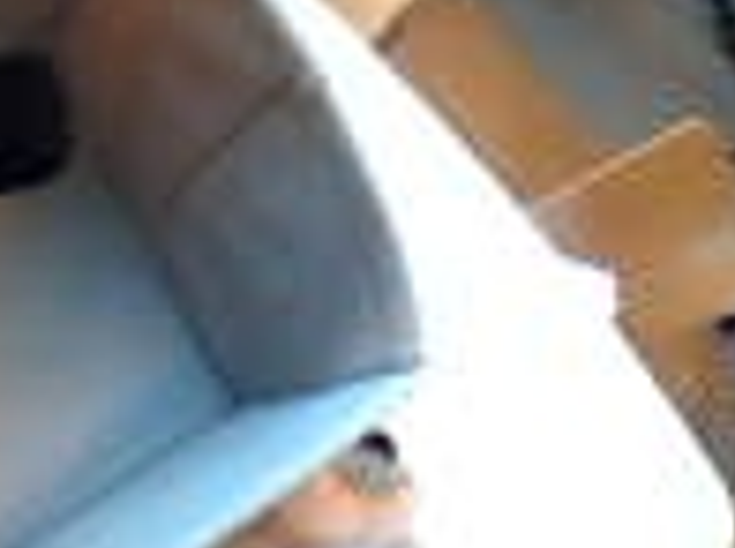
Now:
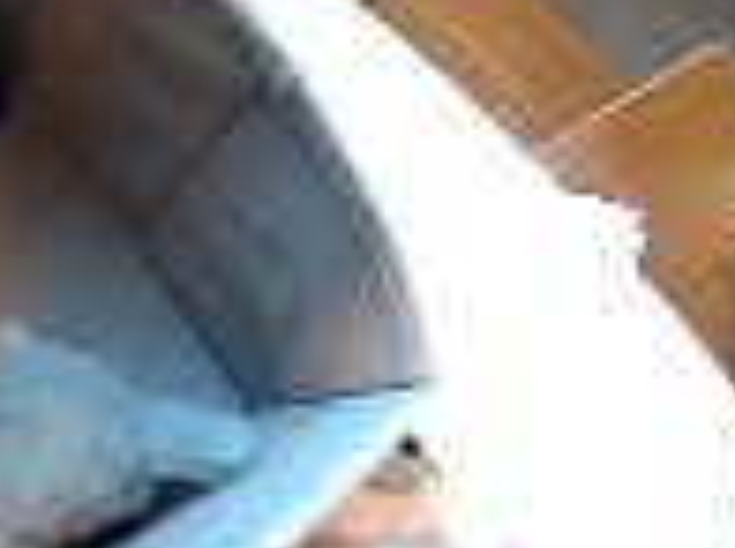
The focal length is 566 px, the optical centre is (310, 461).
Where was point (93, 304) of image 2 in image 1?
[101, 284]
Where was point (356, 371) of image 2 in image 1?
[342, 362]
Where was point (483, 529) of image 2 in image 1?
[454, 546]
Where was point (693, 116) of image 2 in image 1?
[676, 179]
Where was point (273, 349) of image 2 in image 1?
[265, 342]
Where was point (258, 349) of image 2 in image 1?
[250, 344]
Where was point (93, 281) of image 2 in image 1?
[104, 264]
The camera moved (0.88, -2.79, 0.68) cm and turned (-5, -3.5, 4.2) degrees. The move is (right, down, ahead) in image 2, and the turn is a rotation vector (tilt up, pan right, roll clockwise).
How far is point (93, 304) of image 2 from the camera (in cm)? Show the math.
Same point in image 1: (101, 284)
Lens distortion: too large to triangulate
Depth by eye ≈ 25.1 cm
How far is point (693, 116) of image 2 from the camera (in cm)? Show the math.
Same point in image 1: (676, 179)
Lens distortion: too large to triangulate
Depth by eye ≈ 61.6 cm
